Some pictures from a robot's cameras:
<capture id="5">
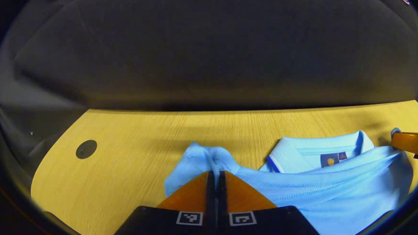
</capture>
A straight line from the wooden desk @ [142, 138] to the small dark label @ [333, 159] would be 296 millimetres long.
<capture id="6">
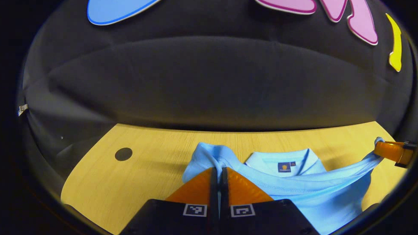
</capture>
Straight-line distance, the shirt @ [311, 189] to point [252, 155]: 159 millimetres.
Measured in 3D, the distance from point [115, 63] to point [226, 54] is 221 millimetres.
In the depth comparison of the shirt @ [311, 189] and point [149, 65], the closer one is the shirt @ [311, 189].
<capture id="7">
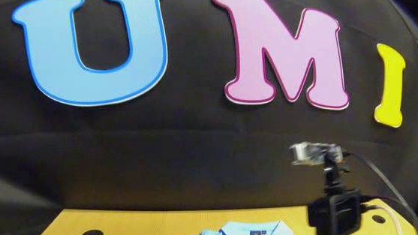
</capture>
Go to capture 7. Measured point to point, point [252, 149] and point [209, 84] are 204 millimetres apart.
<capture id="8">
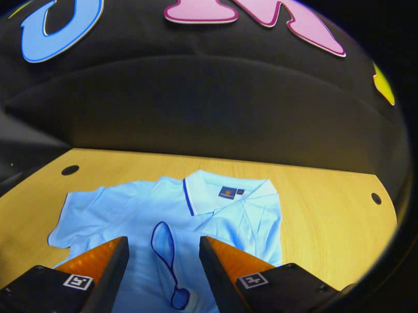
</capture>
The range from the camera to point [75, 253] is 120 millimetres.
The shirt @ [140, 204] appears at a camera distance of 238 millimetres.
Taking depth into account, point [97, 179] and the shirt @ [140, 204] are 136 millimetres apart.
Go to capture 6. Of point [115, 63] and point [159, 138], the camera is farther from point [159, 138].
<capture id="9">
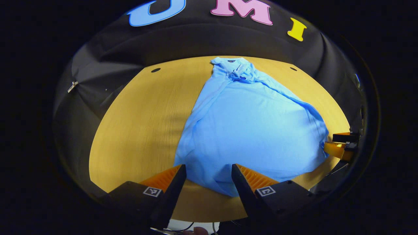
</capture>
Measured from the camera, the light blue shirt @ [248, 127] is 192 millimetres away.
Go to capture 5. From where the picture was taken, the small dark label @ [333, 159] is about 150 millimetres away.
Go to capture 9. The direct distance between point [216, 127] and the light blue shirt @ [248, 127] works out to 64 millimetres.
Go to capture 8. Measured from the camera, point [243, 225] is 221 millimetres away.
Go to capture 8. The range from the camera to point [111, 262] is 78 millimetres.
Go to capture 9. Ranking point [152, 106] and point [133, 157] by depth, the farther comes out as point [152, 106].
